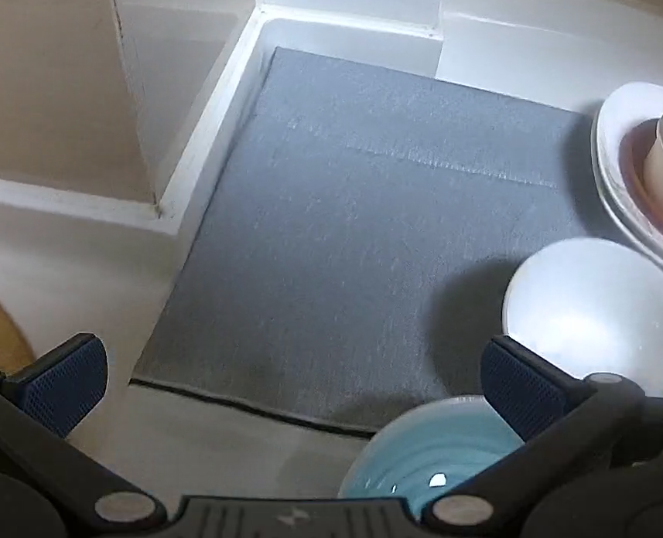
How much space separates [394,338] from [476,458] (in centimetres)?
9.1

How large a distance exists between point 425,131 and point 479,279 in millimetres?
128

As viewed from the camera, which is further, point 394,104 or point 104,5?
point 394,104

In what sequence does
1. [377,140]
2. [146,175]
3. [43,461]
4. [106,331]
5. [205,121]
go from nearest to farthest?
[43,461] → [146,175] → [106,331] → [205,121] → [377,140]

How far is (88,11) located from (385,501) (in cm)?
21.3

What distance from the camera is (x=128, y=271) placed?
326 mm

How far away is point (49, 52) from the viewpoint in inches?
8.57

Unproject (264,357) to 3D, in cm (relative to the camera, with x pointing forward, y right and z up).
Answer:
(30.5, -3.5, -4.8)

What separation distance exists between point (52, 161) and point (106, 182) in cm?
3.2

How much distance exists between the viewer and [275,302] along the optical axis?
12.73 inches

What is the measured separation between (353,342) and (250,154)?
0.479 feet

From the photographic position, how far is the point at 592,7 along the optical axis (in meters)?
0.503

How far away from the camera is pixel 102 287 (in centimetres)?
32.5

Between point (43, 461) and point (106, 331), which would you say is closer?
point (43, 461)

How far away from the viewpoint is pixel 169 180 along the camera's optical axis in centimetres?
30.8

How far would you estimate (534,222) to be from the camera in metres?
0.375

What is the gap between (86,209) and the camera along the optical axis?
0.970ft

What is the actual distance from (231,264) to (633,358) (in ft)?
0.794

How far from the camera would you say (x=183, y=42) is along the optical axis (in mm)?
283

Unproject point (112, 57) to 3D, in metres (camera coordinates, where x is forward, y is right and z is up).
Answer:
(0.218, -0.092, 0.088)

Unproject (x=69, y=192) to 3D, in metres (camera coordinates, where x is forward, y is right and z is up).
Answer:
(0.296, -0.146, 0.040)

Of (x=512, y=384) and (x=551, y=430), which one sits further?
(x=512, y=384)

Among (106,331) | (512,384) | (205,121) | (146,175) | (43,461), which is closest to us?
(43,461)
